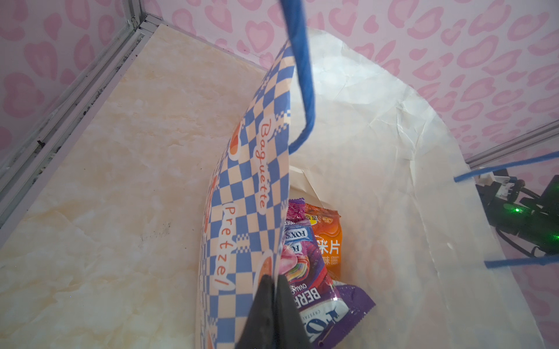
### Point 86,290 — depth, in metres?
Approximately 0.246 metres.

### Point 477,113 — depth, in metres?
Approximately 0.603 metres.

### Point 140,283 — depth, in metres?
Approximately 0.267 metres.

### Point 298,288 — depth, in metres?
Approximately 0.211 metres.

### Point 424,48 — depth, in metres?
Approximately 0.477 metres.

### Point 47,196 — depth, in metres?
Approximately 0.268 metres.

